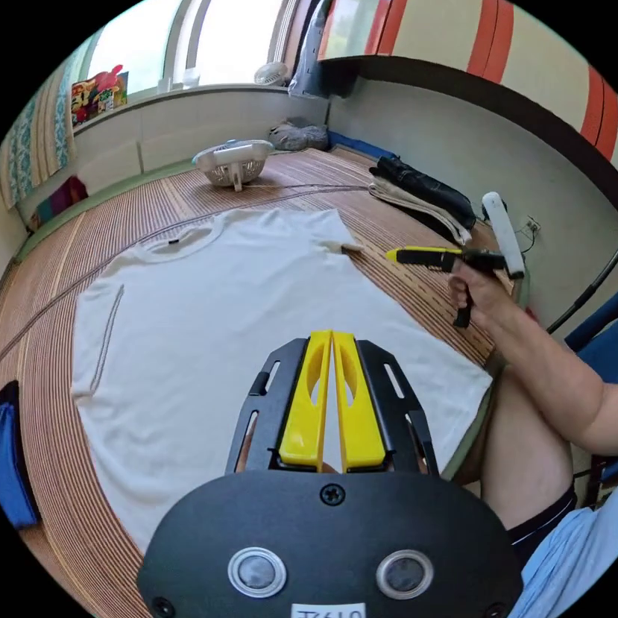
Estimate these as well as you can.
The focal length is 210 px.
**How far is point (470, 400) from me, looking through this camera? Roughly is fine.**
0.37 m

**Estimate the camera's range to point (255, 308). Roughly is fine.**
0.47 m

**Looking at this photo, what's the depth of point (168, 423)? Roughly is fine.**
0.29 m

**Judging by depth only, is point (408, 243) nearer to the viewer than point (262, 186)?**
Yes

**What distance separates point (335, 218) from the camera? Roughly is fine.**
0.78 m

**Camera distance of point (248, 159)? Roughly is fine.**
0.89 m

